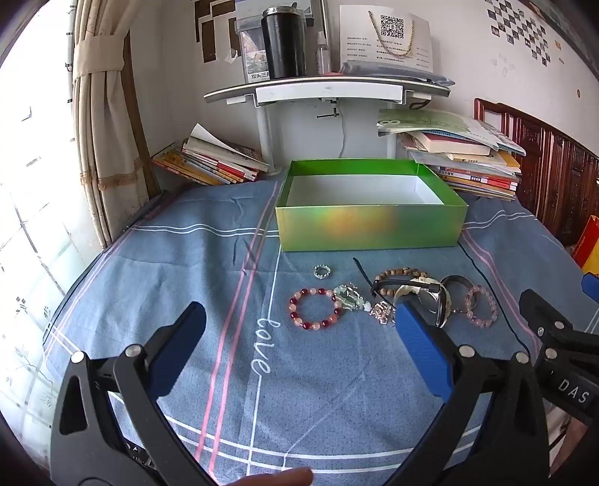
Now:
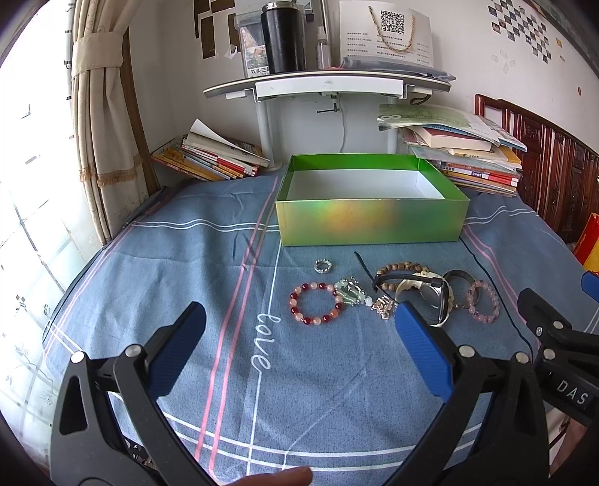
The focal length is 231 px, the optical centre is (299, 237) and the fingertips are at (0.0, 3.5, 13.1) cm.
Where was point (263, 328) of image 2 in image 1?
[263, 333]
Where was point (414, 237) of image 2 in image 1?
[413, 242]
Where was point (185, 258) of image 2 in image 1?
[185, 262]
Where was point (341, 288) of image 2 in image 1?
[340, 293]
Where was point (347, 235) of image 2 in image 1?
[345, 241]
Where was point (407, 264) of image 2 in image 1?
[406, 270]
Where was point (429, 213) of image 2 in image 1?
[427, 218]
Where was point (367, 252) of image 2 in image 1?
[365, 257]
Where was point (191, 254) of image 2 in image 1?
[191, 259]
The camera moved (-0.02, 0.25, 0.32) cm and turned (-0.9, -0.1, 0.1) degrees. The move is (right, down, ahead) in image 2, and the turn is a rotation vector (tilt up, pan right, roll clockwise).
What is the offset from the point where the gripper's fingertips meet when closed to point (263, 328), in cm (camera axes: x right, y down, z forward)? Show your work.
Same point in image 1: (263, 333)
Lens distortion: small
Corrected for the turn = (263, 333) rotated by (0.9, 0.1, -0.1) degrees = (264, 329)
Shift in x = 264 − 263 = 1 px, too small to triangulate
Estimated depth ≈ 22.4 cm
Right of the camera ≈ -3.7 cm
Down from the camera ≈ 9.5 cm
Offset = (right, down, depth) − fingertips = (-3.7, 9.5, 22.4) − (0.0, 3.5, 13.1) = (-3.7, 6.0, 9.3) cm
Is that point where the fingertips would close? no
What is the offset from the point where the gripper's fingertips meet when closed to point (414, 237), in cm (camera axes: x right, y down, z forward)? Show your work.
Same point in image 1: (413, 242)
Lens distortion: small
Corrected for the turn = (413, 242) rotated by (0.9, 0.1, -0.1) degrees = (413, 238)
Shift in x = 413 − 414 = -1 px, too small to triangulate
Estimated depth ≈ 30.1 cm
Right of the camera ≈ 16.6 cm
Down from the camera ≈ 0.0 cm
Offset = (right, down, depth) − fingertips = (16.6, 0.0, 30.1) − (0.0, 3.5, 13.1) = (16.6, -3.5, 17.0) cm
Is that point where the fingertips would close? no
